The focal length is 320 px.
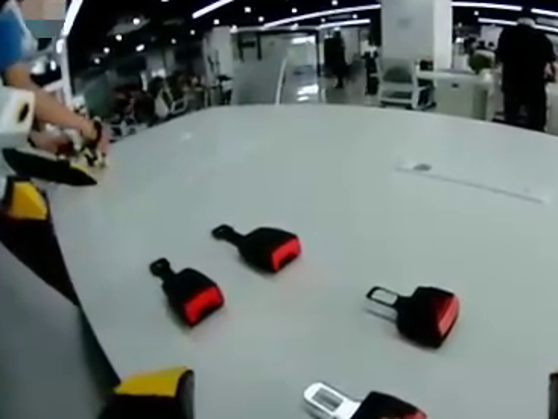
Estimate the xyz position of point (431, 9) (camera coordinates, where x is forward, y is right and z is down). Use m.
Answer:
(3.672, 2.005, -3.034)

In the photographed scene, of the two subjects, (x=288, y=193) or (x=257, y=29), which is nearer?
(x=288, y=193)

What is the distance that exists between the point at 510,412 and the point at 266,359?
210 mm

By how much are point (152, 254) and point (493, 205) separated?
535 millimetres

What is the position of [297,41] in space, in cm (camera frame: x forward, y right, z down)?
(584.6, 19.8, -337.7)

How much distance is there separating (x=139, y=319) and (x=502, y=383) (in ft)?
1.227

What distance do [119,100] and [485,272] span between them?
630.5 cm

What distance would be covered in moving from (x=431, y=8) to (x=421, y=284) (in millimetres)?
4945

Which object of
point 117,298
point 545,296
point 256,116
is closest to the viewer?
point 545,296

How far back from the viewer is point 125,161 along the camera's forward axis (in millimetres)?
1074

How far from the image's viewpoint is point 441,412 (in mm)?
178

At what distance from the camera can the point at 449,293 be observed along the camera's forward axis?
0.817 ft

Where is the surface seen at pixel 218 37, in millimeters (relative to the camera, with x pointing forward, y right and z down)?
(5889, -1432, -3523)

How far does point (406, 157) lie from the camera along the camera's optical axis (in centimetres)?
66.1

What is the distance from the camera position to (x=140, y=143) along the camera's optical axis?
1.316m

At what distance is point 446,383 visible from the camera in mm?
199

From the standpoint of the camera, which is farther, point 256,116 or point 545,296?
point 256,116

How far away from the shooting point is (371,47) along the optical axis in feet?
16.573

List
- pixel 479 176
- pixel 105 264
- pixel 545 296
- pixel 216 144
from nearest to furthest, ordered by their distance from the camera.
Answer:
pixel 545 296, pixel 105 264, pixel 479 176, pixel 216 144

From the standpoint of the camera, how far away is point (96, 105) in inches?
198.46

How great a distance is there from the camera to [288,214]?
495 millimetres

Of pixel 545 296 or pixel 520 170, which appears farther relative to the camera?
pixel 520 170

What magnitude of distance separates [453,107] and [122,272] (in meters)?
3.145
